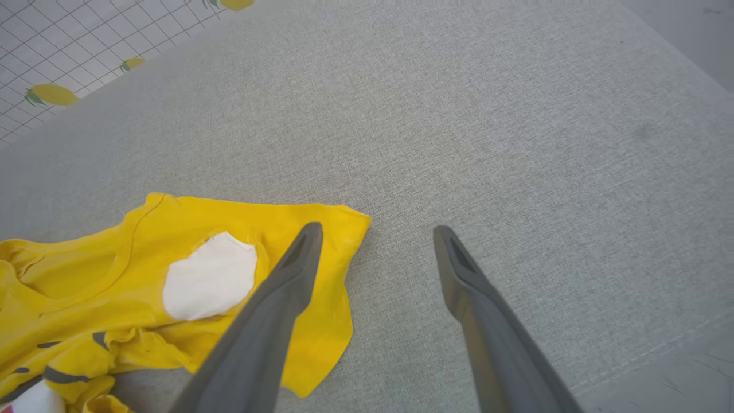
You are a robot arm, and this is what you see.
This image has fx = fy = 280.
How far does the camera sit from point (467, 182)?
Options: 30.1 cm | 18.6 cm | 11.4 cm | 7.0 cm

18.6 cm

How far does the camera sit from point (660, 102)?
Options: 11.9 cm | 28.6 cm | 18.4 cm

18.4 cm

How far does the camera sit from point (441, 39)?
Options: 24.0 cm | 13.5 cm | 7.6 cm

24.0 cm

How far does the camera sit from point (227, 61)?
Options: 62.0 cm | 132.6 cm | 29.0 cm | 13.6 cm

29.0 cm

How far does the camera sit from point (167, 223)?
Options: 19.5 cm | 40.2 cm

19.5 cm

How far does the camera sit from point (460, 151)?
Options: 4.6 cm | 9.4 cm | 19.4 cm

19.4 cm

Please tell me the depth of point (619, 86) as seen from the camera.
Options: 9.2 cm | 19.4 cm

19.4 cm

